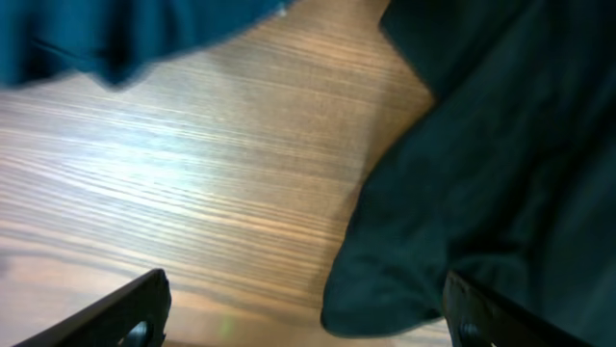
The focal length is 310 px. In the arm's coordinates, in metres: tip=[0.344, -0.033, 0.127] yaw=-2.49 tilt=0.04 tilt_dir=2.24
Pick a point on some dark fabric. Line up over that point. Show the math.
Dark fabric: at (486, 203)
Going straight down, the gripper lands at: (308, 123)
Error right in the image ~ 0.149 m
Error up in the image ~ -0.068 m
Image right, in the arm's axes = (cos(yaw), sin(yaw)) = (cos(-2.49), sin(-2.49)) = (-0.795, -0.606)
Image up, in the arm's axes = (-sin(yaw), cos(yaw)) = (0.606, -0.795)
Move = error right * image right + error up * image up = 0.149 * (-0.795, -0.606) + (-0.068) * (0.606, -0.795) = (-0.160, -0.036) m
Target = tip + move = (0.344, -0.033) + (-0.160, -0.036) = (0.184, -0.069) m
Length of the move = sqrt((-0.160)**2 + (-0.036)**2) = 0.164 m
Already lined up (within 0.02 m)? 0.164 >= 0.02, so no
